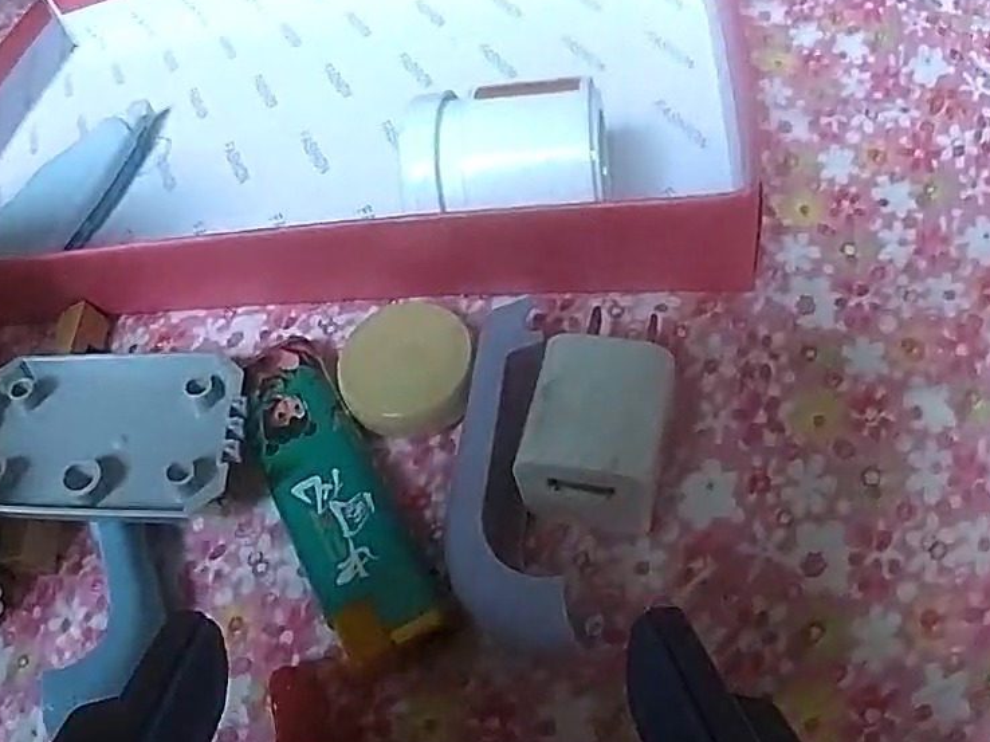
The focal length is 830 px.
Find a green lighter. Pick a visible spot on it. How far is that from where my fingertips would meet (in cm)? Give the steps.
Where the fingertips would meet: at (437, 639), depth ≈ 12.9 cm
Green lighter: at (349, 511), depth ≈ 16.3 cm
Forward = object depth − fingertip depth = 16.3 − 12.9 = 3.4 cm
Right of the fingertips ≈ -1.7 cm
Down from the fingertips ≈ -1.7 cm
Total distance = √(forward² + right² + down²) = √(3.4² + (-1.7)² + (-1.7)²) = 4.2 cm
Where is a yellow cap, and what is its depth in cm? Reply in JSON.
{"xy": [407, 362], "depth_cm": 17.8}
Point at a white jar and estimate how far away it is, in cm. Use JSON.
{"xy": [505, 140], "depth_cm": 16.4}
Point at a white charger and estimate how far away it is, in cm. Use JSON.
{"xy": [592, 431], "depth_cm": 14.4}
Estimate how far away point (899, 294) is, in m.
0.166
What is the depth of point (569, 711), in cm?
14.1
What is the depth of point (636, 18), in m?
0.237
